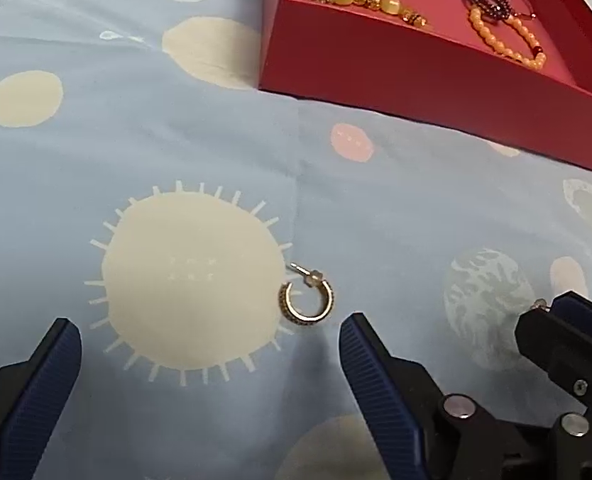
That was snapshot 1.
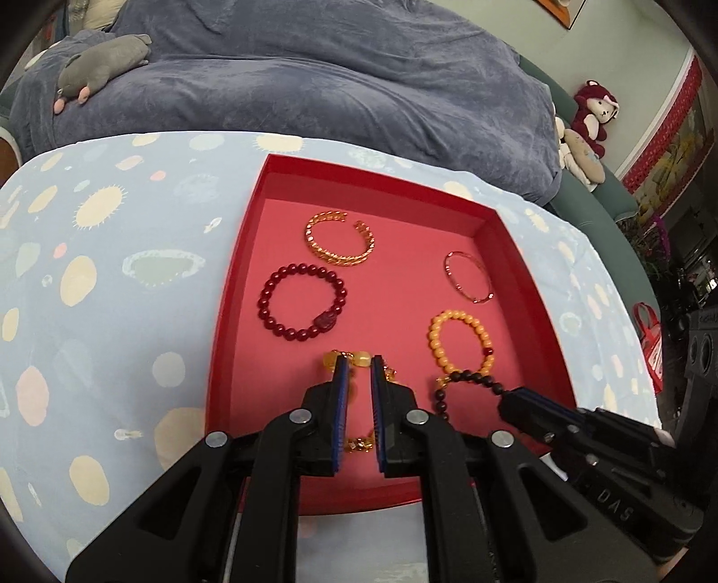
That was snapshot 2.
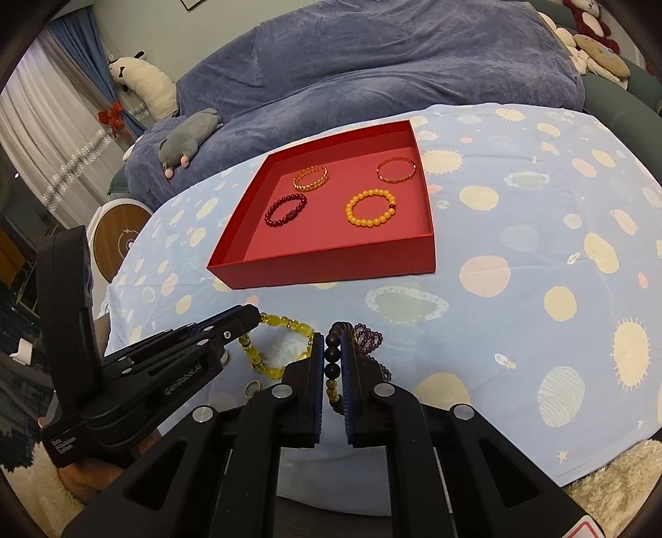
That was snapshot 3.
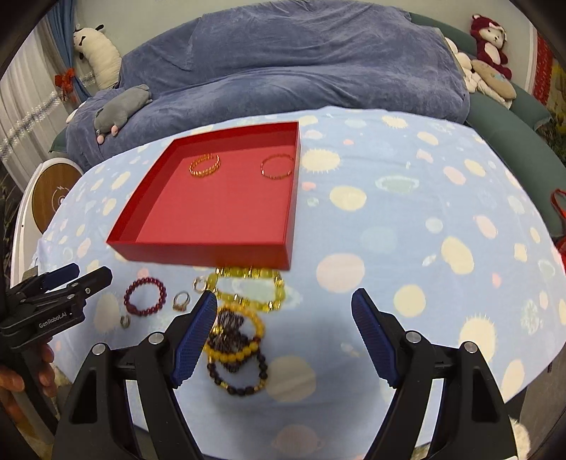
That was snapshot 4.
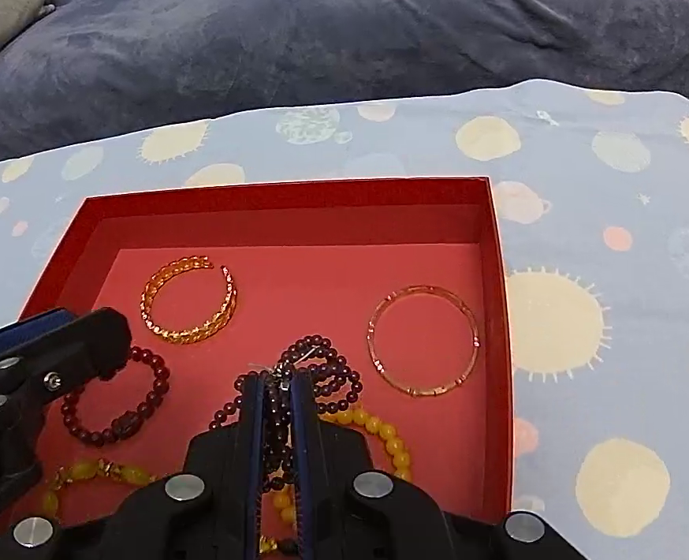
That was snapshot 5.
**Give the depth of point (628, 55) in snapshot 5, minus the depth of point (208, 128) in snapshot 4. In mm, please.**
197

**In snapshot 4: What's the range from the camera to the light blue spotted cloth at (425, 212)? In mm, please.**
243

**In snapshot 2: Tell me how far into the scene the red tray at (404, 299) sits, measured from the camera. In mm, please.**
221

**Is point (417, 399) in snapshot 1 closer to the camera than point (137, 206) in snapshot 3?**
Yes

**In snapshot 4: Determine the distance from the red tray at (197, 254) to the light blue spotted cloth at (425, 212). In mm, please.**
279

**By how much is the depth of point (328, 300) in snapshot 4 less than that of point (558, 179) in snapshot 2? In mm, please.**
742

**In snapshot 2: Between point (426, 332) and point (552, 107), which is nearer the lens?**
point (426, 332)

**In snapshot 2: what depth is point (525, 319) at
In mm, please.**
219

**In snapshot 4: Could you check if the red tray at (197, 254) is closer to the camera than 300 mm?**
Yes

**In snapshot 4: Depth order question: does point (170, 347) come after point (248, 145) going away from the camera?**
No

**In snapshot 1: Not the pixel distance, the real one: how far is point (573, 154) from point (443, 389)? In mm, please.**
158

